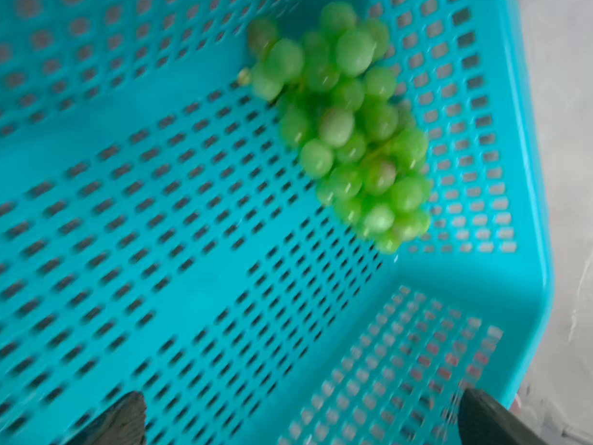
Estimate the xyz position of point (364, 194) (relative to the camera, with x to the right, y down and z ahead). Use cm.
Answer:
(3.9, -1.5, 18.6)

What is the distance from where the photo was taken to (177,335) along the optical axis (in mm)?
172

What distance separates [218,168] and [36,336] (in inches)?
4.20

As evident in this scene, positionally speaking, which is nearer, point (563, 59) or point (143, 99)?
point (143, 99)

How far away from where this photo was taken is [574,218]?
0.861 feet

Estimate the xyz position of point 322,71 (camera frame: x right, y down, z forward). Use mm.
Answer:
(13, -69, 158)

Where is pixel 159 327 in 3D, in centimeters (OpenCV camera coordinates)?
(-7.0, 5.0, 16.7)

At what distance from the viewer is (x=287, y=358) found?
0.700ft

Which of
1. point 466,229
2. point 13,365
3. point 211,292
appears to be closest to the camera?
point 13,365

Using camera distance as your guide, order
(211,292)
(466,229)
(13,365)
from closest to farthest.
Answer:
(13,365), (211,292), (466,229)

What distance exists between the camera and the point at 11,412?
136 mm

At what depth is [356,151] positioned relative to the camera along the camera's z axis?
6.94 inches

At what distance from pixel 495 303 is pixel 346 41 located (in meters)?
0.187

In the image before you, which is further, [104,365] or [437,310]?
[437,310]

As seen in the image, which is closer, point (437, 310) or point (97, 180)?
point (97, 180)

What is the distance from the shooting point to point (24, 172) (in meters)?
0.133

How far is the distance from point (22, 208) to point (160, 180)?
5.4 centimetres

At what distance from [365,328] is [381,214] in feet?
0.318

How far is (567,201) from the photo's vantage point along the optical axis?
256 mm

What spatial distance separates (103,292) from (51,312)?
0.067ft

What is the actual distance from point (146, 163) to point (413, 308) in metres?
0.200

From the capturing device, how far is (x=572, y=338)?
15.57 inches

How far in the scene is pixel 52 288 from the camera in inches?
5.58
